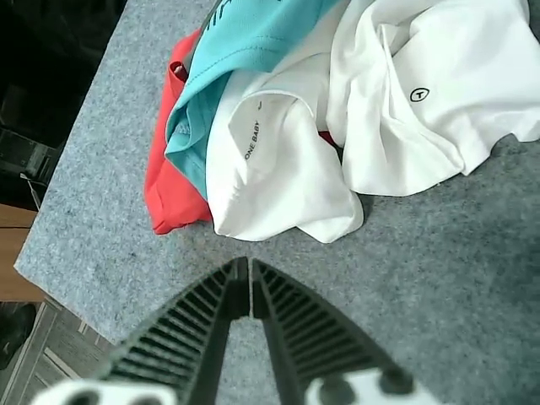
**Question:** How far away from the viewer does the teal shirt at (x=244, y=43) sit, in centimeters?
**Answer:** 18.8

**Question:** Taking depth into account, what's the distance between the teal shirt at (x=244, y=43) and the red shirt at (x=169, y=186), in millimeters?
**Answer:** 125

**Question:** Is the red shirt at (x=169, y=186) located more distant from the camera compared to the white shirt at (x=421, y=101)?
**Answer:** Yes.

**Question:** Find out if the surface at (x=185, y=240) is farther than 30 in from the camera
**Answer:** No.

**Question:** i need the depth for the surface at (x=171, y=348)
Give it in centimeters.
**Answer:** 8.9

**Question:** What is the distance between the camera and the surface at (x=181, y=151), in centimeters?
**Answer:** 24.5

